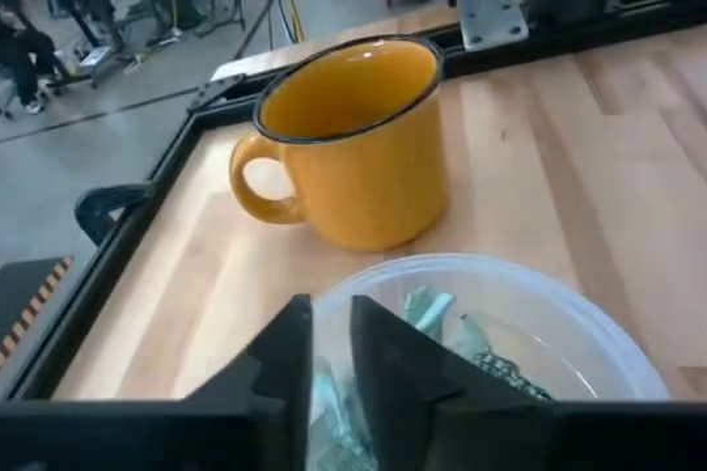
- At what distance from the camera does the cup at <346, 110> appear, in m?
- 0.293 m
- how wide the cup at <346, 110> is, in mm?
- 124 mm
